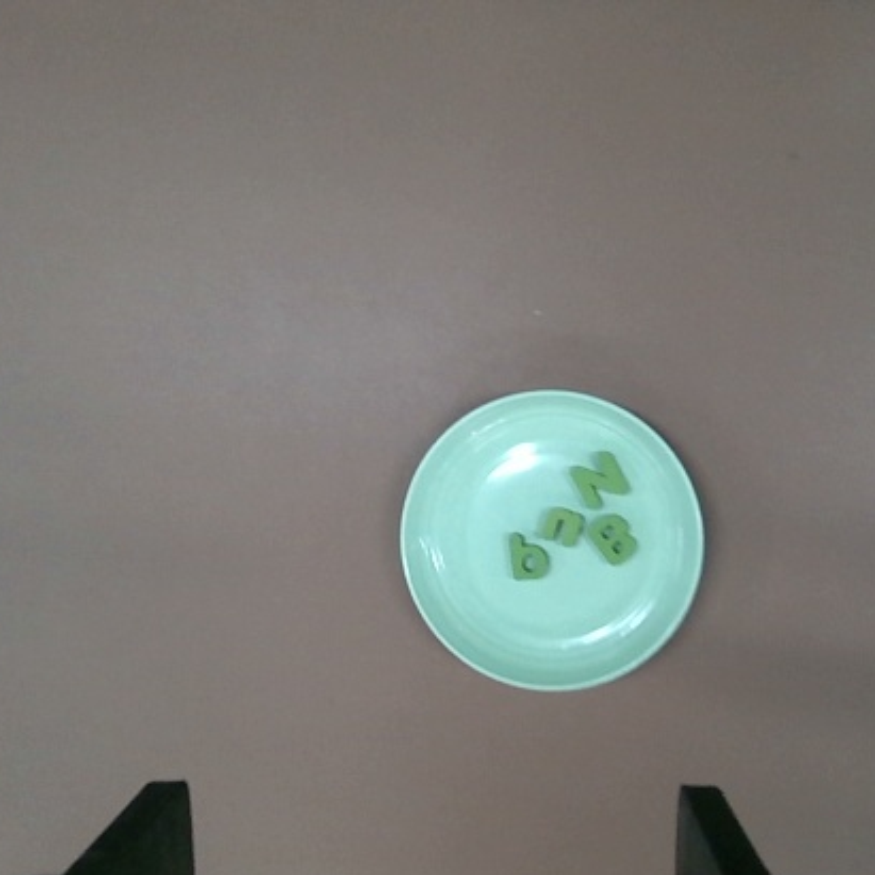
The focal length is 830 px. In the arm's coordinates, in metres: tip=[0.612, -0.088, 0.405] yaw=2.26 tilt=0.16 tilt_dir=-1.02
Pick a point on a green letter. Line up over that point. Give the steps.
Green letter: pixel (529, 558)
Going straight down, the gripper lands at: (566, 571)
Error right in the picture ≈ -0.025 m
Error up in the picture ≈ 0.009 m
Picture right, in the arm's axes = (cos(yaw), sin(yaw)) = (cos(2.26), sin(2.26)) = (-0.636, 0.772)
Picture up, in the arm's axes = (-sin(yaw), cos(yaw)) = (-0.772, -0.636)
Move = error right · picture right + error up · picture up = -0.025 · (-0.636, 0.772) + 0.009 · (-0.772, -0.636) = (0.009, -0.025) m
Goal = tip + move = (0.612, -0.088) + (0.009, -0.025) = (0.621, -0.113) m
Distance to move = √(0.009² + (-0.025)²) = 0.027 m
Already lined up (within 0.02 m)? 0.027 ≥ 0.02, so no
